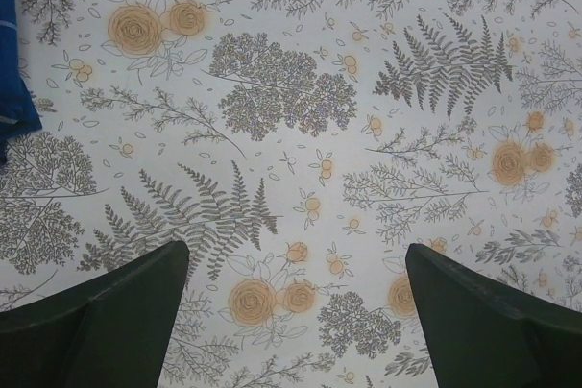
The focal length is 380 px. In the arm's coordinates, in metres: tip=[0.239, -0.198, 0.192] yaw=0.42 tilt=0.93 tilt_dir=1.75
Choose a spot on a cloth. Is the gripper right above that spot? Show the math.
Cloth: pixel (20, 119)
Where the gripper would land: (237, 231)
Offset right in the image: about -0.153 m
Offset up in the image: about 0.081 m
Image right, in the arm's axes = (cos(yaw), sin(yaw)) = (cos(0.42), sin(0.42)) = (0.913, 0.408)
Image up, in the arm's axes = (-sin(yaw), cos(yaw)) = (-0.408, 0.913)
Move = offset right * image right + offset up * image up = -0.153 * (0.913, 0.408) + 0.081 * (-0.408, 0.913) = (-0.173, 0.012) m
New position = tip + move = (0.239, -0.198) + (-0.173, 0.012) = (0.066, -0.186) m
Distance to move = sqrt((-0.173)^2 + 0.012^2) = 0.173 m
Lined up (within 0.02 m)? 0.173 >= 0.02, so no
